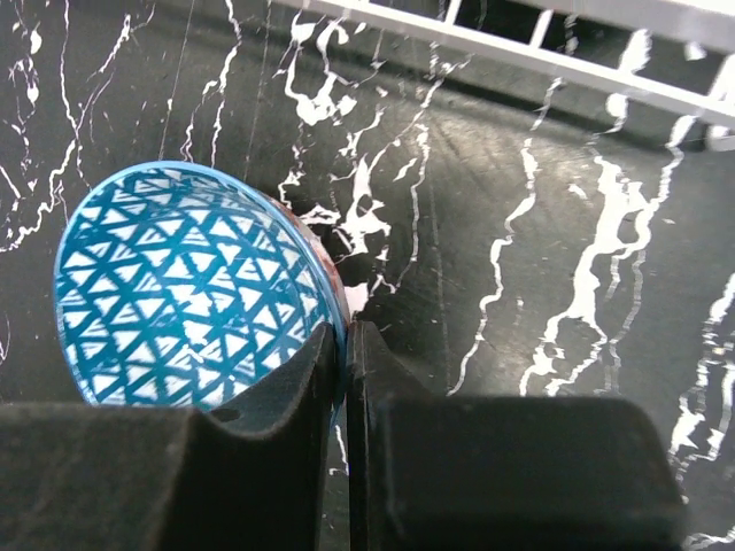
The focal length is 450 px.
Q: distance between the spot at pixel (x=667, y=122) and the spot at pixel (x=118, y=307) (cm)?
Around 22.3 cm, point to point.

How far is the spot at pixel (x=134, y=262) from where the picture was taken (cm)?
Somewhere near 17.8 cm.

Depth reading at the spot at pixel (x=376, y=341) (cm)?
It's roughly 12.2 cm from the lens.

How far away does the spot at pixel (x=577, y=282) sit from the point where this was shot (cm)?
About 18.4 cm.

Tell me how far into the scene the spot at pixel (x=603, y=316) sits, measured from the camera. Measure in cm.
Maybe 18.5 cm.

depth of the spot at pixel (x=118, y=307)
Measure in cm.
The depth is 17.9 cm.

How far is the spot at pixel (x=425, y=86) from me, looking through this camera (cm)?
Depth: 17.9 cm.

